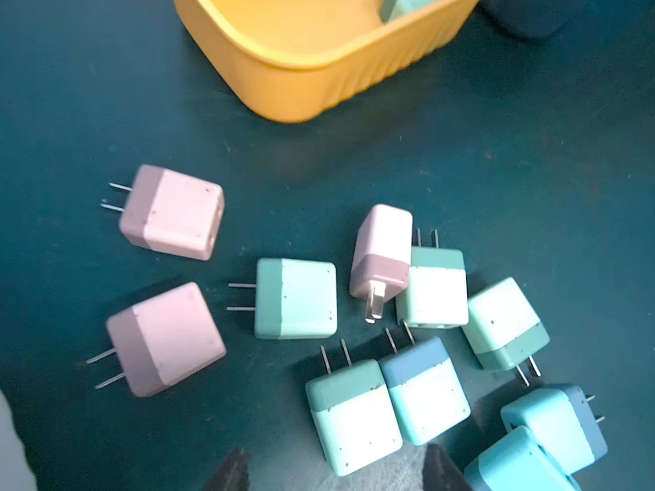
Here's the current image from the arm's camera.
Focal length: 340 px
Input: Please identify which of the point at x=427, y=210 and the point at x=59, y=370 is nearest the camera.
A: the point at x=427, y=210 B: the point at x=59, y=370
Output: B
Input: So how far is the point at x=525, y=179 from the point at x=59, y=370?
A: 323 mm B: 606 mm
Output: A
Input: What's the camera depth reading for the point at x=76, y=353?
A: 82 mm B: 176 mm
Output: B
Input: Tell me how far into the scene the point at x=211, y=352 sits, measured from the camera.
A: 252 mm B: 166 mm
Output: B
